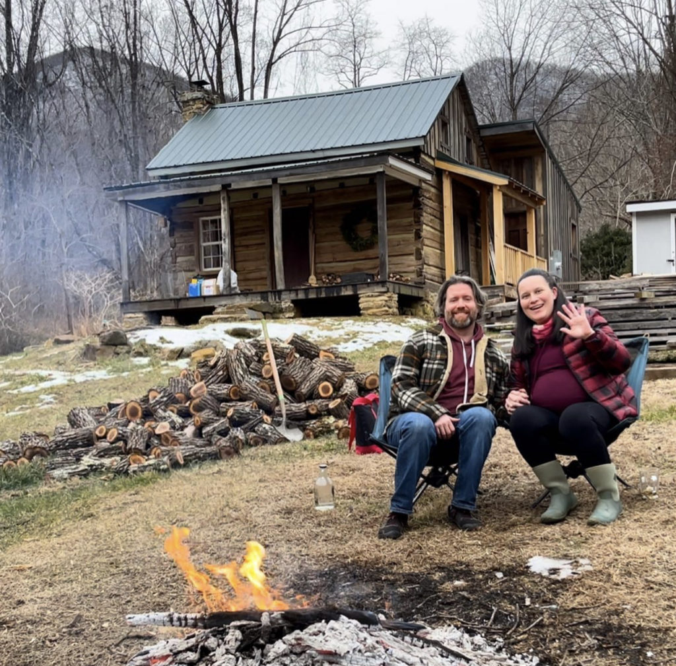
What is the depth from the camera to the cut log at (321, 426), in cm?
762.1
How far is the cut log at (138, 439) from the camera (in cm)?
721.9
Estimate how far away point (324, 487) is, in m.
4.832
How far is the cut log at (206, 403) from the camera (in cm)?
780.9
